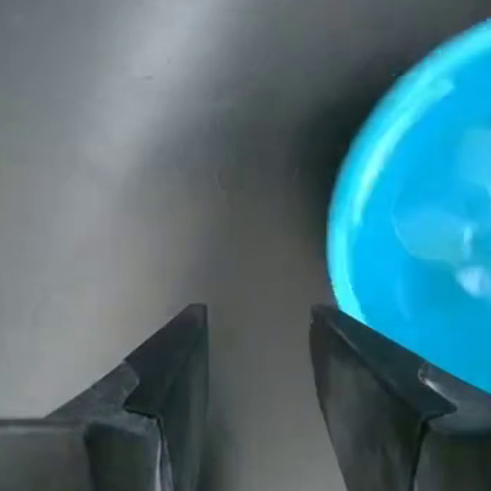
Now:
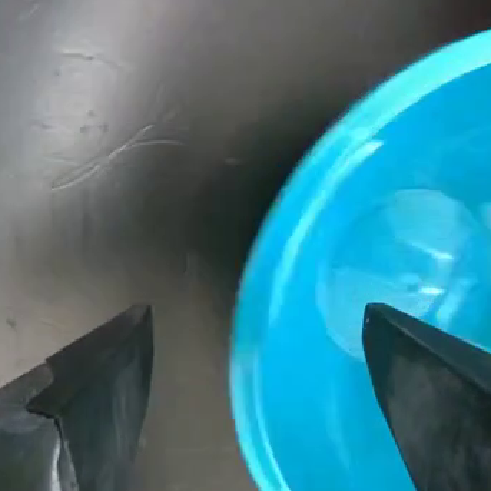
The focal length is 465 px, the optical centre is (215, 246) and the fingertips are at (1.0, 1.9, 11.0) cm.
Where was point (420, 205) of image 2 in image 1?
[482, 146]
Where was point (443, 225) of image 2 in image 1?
out of view
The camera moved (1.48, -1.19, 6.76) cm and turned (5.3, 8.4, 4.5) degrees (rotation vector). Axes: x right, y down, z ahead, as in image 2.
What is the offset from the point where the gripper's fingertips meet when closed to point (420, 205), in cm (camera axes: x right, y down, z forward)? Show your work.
Same point in image 1: (482, 146)
Lens distortion: small
Without the rotation = (482, 146) rotated by (-5.3, -8.4, -4.5) degrees = (388, 179)
Disparity in x = 388 - 420 = -32 px
Pixels from centre = 388 - 215 = 173 px
Depth = (focal length * move right - pixels from centre * move ahead) / disparity = (465 * 1.48 - 173 * 6.76) / (-32) = (688.2 - 1169.48) / (-32) = -481.28 / (-32) = 15.0 cm
Right of the camera = (x - centre x) * depth / focal length = (420 - 215) * 15.0 / 465 = 6.6 cm
Down from the camera = (y - centre y) * depth / focal length = (205 - 246) * 15.0 / 465 = -1.3 cm
Offset = (right, down, depth) - fingertips = (6.6, -1.3, 15.0) - (1.0, 1.9, 11.0) = (5.6, -3.2, 4.0) cm
Between the fingers? no
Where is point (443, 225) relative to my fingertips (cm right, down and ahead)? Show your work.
Same point in image 1: out of view, so can't triangulate
Estimated depth: about 14.6 cm
Right of the camera = (x - centre x) * depth / focal length = (443 - 215) * 14.6 / 465 = 7.2 cm
Down from the camera = (y - centre y) * depth / focal length = (225 - 246) * 14.6 / 465 = -0.7 cm
Offset = (right, down, depth) - fingertips = (7.2, -0.7, 14.6) - (1.0, 1.9, 11.0) = (6.2, -2.6, 3.6) cm
Between the fingers? no
